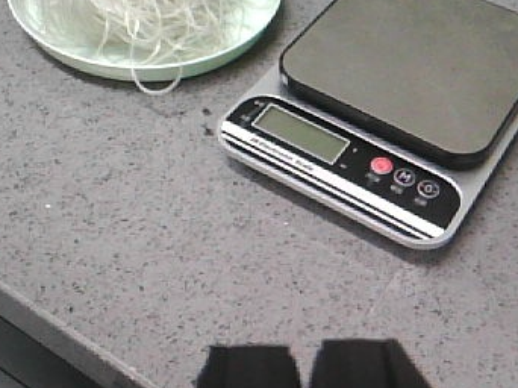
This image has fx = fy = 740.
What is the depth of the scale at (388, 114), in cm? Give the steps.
Real size: about 14.1 cm
Edge pixels: (297, 38), (501, 157)
Apparent size = sqrt((501 - 297)^2 + (157 - 38)^2) = 236 px
Depth = focal length * real size / apparent size = 740 * 14.1 / 236 = 44.2 cm
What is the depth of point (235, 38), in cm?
48.2
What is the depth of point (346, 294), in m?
0.384
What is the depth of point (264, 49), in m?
0.503
